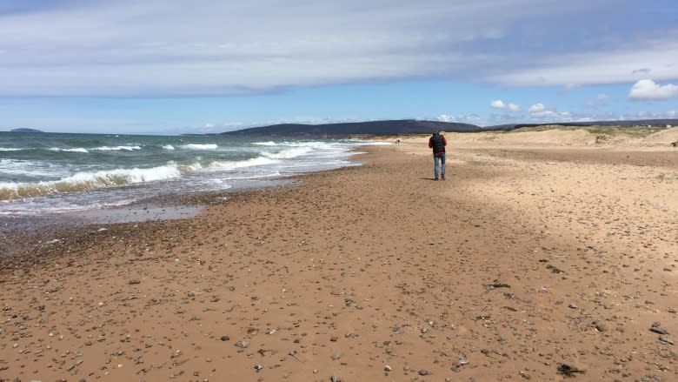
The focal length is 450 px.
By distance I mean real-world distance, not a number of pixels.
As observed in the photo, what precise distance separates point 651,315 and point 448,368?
268 cm

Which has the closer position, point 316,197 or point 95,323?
point 95,323

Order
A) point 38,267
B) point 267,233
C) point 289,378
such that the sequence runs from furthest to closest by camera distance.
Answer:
point 267,233
point 38,267
point 289,378

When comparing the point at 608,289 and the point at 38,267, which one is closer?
the point at 608,289

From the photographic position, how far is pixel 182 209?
39.8 feet

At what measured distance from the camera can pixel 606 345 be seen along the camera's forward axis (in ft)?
14.4

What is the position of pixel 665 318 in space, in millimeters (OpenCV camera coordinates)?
(3601, 1400, 4918)

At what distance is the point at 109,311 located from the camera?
5.34 m

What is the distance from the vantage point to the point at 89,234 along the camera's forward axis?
912 centimetres

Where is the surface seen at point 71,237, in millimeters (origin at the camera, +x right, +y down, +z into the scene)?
(-5307, 932, 8852)

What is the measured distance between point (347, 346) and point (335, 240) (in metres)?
3.94

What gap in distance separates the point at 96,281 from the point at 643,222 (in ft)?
33.1

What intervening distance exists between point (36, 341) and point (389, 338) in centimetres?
368

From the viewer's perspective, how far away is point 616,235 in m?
8.24

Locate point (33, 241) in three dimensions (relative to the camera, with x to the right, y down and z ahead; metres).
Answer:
(-5.87, 0.97, 8.56)

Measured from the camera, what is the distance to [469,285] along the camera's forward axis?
19.7 feet

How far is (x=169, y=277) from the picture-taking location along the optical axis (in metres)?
6.50

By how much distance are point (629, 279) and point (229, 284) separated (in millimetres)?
5478

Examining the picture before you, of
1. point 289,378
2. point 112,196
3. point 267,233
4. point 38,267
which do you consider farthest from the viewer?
point 112,196

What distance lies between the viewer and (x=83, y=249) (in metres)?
7.97

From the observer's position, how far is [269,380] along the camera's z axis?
156 inches

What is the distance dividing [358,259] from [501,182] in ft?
34.5

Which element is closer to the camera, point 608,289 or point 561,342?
point 561,342
